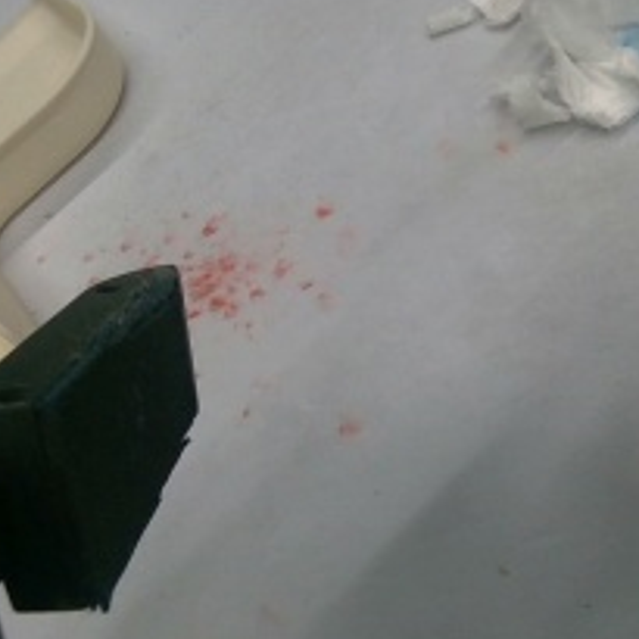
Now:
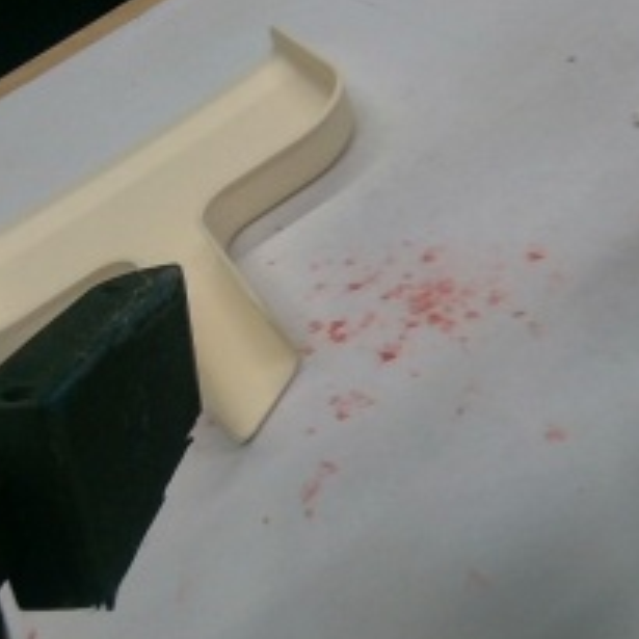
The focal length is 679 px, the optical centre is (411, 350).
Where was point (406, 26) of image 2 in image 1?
out of view
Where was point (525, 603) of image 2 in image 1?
[321, 636]
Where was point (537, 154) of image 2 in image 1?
[325, 87]
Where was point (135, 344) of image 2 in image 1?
on the gripper
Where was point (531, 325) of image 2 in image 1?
[321, 298]
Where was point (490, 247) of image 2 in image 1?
[276, 208]
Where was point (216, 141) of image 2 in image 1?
out of view
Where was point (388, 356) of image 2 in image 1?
hidden
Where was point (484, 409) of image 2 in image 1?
[272, 408]
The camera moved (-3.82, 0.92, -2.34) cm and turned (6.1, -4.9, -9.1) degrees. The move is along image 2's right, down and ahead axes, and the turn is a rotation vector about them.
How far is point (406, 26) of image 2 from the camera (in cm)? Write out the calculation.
Match in image 1: out of view, so can't triangulate
Depth ~ 29.7 cm
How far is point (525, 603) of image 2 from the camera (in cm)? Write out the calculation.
Match in image 1: (321, 636)
Lens distortion: small
Corrected for the turn = (321, 636) rotated by (-6.1, 4.9, 9.1) degrees = (325, 707)
Disparity in x = 325 - 525 = -200 px
Pixels from centre = 325 - 411 = -86 px
Depth = (focal length * move right - pixels from centre * move ahead) / disparity = (679 * (-3.82) - (-86) * (-2.34)) / (-200) = (-2593.78 - 201.24) / (-200) = -2795.02 / (-200) = 14.0 cm
